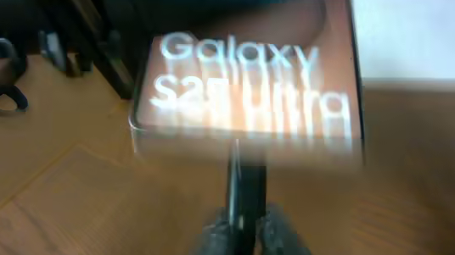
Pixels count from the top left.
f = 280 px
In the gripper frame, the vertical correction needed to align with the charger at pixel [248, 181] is 2 centimeters up.
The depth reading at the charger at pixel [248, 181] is 9 centimeters.
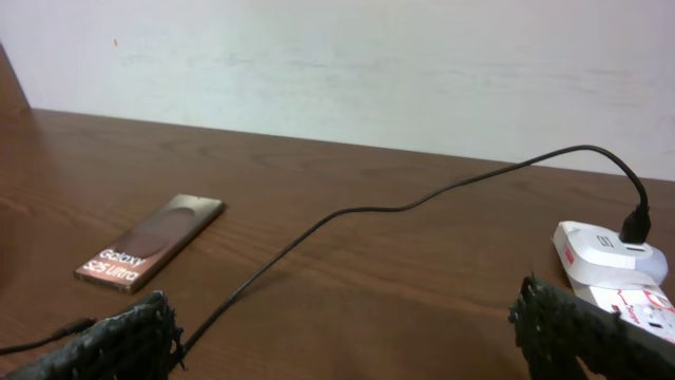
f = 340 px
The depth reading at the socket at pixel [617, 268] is 28 centimeters.
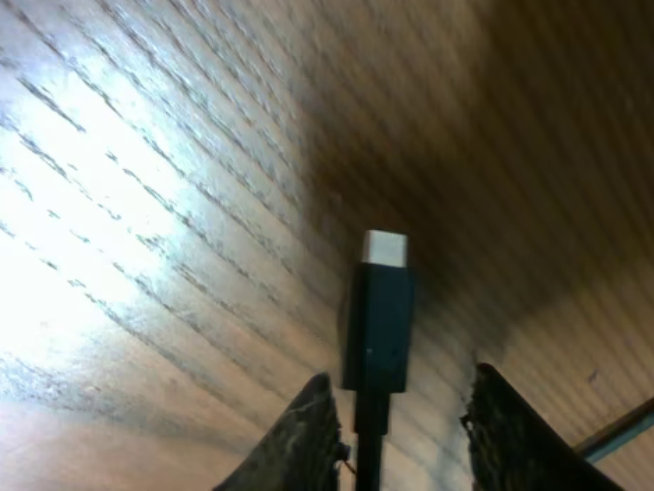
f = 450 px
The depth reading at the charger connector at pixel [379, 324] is 9 centimeters.
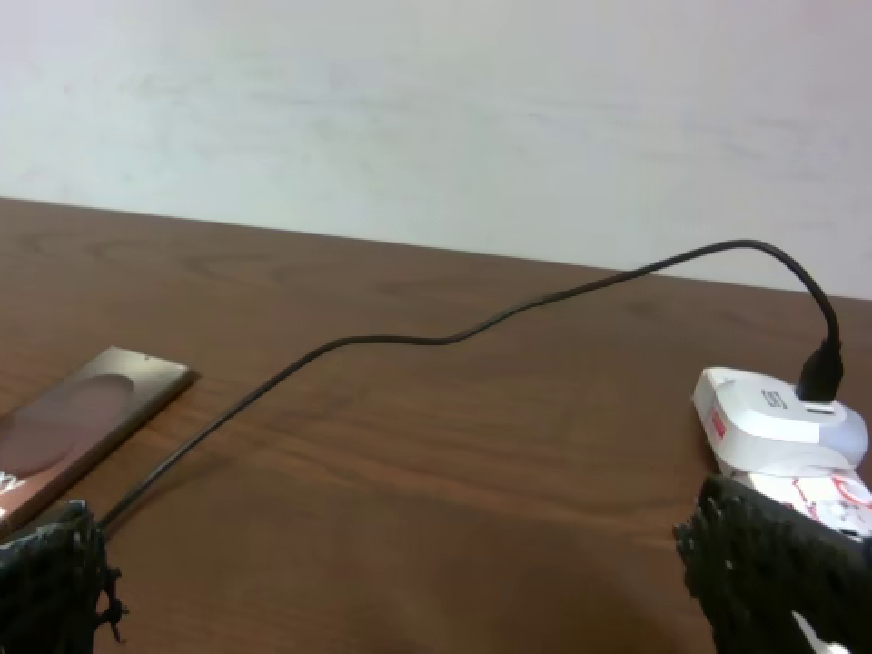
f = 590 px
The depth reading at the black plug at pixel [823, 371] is 30 centimeters.
